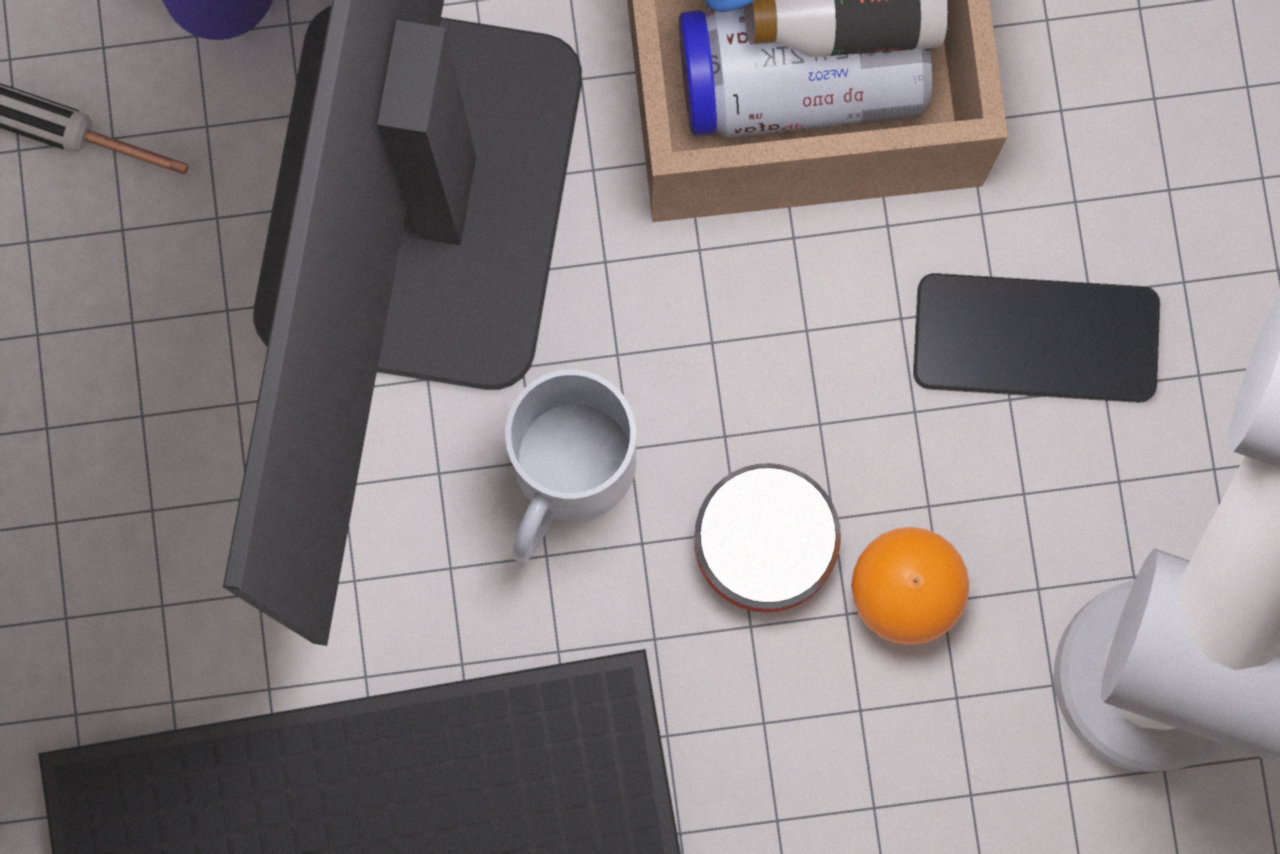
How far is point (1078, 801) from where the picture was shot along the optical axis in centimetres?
165.6

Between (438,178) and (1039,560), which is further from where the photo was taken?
(1039,560)

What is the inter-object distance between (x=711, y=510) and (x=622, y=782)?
16.6 cm

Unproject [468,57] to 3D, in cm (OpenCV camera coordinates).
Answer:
(-10.3, -22.3, 171.2)

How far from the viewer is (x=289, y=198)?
66.91 inches

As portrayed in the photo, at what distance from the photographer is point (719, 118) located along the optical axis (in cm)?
165.6

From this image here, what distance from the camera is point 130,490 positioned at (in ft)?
5.524

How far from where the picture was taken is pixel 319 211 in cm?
129.3

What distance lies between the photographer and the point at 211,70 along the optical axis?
1722 mm

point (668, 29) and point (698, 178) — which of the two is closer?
point (698, 178)

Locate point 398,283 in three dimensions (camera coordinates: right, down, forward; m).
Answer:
(-0.144, -0.085, 1.692)

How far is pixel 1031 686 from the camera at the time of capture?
1666mm

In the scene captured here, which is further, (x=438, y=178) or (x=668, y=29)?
(x=668, y=29)

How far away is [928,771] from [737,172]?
367mm

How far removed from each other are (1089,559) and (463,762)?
1.269 feet

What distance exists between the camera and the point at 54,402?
1692 mm

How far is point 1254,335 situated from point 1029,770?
293 millimetres
